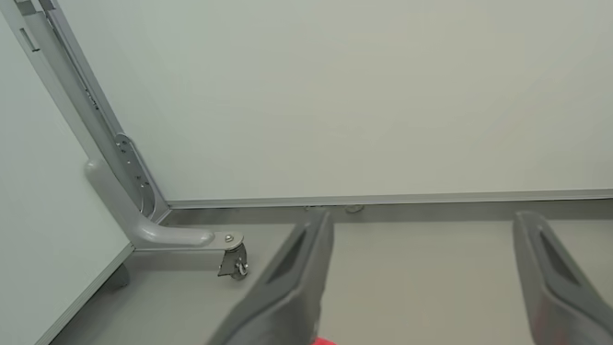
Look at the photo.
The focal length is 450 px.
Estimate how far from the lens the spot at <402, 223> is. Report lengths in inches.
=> roughly 33.9 inches
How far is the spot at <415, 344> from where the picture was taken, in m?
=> roughly 0.622 metres
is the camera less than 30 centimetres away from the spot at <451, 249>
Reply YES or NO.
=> NO
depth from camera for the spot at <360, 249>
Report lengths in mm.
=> roughly 831 millimetres
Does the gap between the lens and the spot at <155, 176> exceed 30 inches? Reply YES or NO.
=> YES
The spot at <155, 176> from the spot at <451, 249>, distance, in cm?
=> roughly 60.5 centimetres
